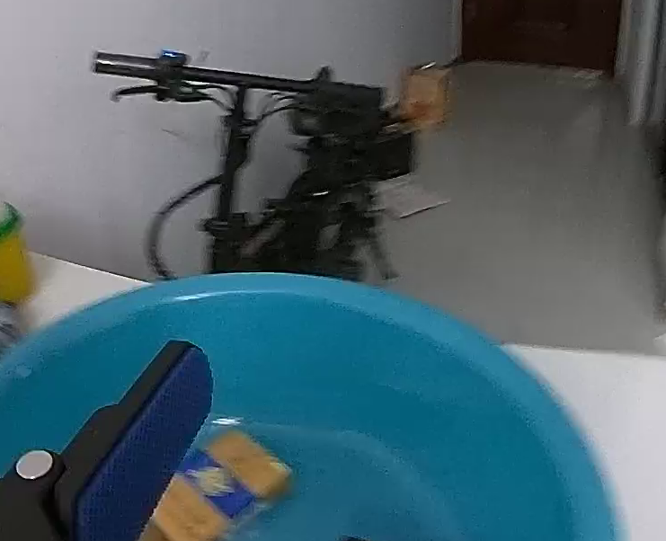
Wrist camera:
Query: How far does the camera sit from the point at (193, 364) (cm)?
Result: 11.0
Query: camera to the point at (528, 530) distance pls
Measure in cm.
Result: 22.9
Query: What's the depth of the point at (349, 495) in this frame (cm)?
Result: 31.9
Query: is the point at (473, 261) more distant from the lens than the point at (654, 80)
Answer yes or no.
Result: no
